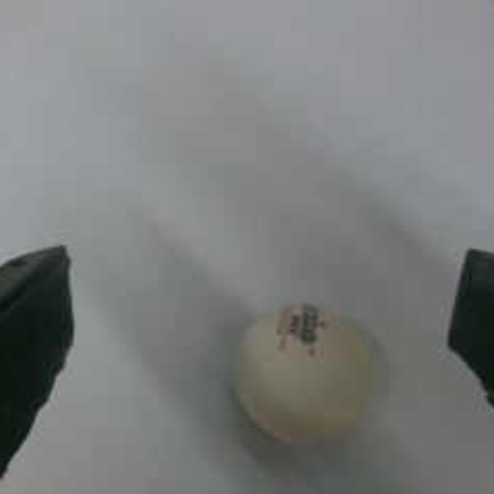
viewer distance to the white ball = 11.9 cm.
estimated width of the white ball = 3.8 cm.
